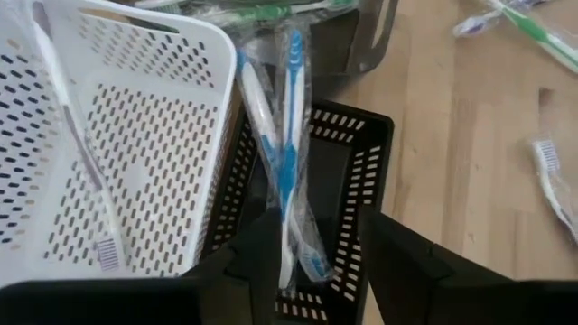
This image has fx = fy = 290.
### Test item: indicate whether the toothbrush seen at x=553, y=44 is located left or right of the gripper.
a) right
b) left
a

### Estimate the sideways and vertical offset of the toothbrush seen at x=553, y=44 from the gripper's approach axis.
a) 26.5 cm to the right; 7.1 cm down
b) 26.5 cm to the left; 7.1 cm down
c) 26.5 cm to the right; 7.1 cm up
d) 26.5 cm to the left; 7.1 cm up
c

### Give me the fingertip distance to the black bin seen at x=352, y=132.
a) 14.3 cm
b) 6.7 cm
a

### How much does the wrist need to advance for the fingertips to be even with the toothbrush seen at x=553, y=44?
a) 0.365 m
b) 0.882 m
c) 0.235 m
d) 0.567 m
c

